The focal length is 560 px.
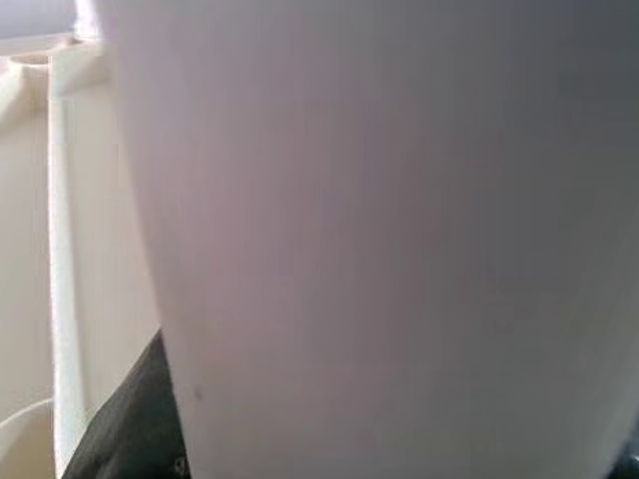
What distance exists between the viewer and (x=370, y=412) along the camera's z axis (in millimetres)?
49

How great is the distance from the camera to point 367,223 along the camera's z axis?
4.5 centimetres

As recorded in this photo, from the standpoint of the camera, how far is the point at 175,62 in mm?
61

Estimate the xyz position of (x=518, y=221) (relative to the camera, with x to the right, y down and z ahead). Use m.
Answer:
(0.016, -0.001, 0.047)

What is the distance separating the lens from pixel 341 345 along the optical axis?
4.8 centimetres

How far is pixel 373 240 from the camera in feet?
0.148

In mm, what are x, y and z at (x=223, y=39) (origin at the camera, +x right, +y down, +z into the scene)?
(-9, -19, 53)

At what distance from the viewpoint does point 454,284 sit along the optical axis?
1.82 inches

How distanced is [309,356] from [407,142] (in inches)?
0.79

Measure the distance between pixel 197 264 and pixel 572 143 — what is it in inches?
1.43

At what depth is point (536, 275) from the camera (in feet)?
0.164

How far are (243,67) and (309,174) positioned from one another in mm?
13

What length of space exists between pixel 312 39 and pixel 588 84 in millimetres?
23

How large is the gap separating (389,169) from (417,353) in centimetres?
1.6

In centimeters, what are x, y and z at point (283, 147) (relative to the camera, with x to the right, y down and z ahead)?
(-0.3, -0.8, 4.7)

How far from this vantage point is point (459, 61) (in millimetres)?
42

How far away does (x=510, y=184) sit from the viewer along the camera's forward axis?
0.148 feet

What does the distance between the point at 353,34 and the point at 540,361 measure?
0.113 feet
